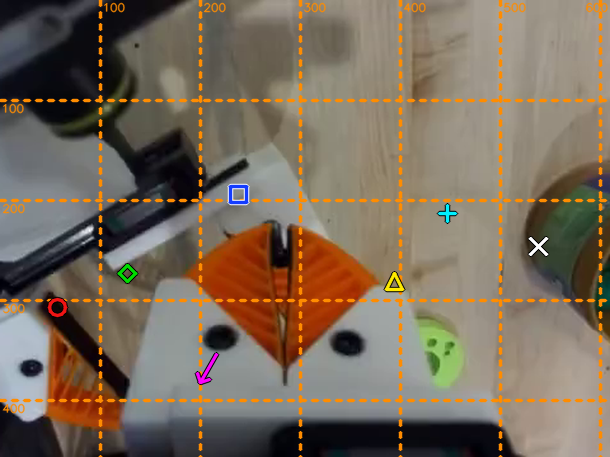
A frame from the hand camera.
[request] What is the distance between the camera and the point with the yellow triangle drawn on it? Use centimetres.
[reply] 44
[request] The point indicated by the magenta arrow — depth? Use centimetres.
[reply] 12
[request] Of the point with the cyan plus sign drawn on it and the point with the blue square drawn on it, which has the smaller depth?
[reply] point with the blue square drawn on it
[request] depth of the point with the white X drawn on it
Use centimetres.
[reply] 43
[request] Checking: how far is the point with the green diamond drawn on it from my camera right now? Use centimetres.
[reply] 39
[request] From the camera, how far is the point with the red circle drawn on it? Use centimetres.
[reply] 22
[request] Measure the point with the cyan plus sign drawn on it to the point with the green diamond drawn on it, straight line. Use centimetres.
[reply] 29
